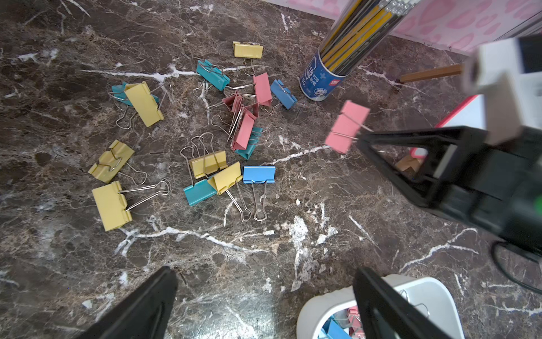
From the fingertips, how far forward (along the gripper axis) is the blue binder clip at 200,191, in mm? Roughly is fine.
About 160 millimetres.
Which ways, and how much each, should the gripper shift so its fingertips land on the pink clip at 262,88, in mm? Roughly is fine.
4 millimetres to the left; 55 millimetres up; 290 millimetres forward.
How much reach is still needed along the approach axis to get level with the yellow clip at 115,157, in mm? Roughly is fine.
About 159 millimetres.
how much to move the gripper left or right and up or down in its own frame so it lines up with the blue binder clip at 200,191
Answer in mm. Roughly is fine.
89 millimetres to the left; 57 millimetres down.
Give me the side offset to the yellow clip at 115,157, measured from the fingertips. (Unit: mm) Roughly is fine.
189 millimetres to the left.
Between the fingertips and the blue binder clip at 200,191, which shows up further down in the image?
The fingertips.
